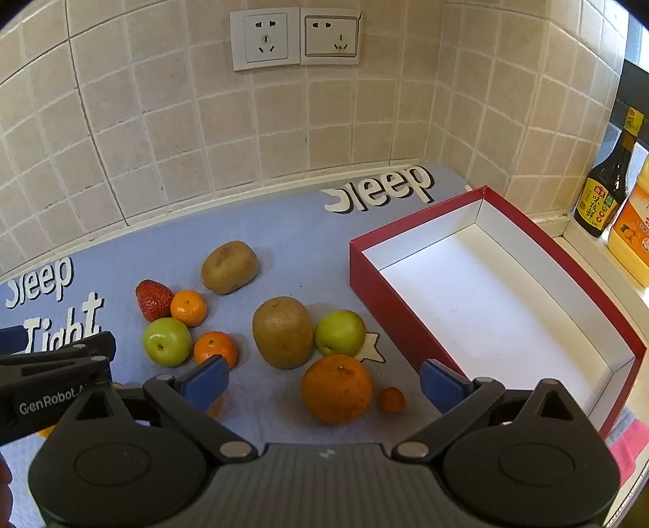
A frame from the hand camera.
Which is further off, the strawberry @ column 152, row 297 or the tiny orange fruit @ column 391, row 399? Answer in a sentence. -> Of the strawberry @ column 152, row 297 and the tiny orange fruit @ column 391, row 399, the one with the larger depth is the strawberry.
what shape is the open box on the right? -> rectangular
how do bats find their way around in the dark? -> most bats use echolocation, making sounds and listening for the echoes.
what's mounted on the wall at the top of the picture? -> it's a pair of white electrical sockets side by side.
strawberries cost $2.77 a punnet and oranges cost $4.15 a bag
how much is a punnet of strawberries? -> $2.77 a punnet
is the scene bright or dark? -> bright and well lit
